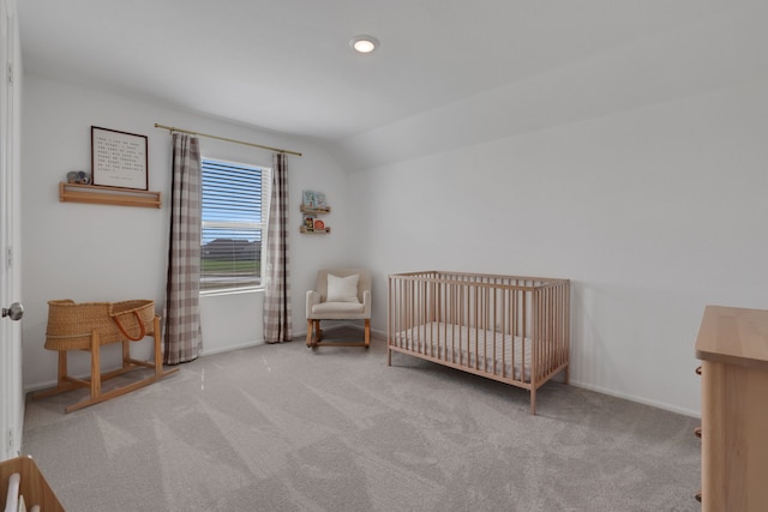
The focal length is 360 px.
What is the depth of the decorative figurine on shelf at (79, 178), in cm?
271.9
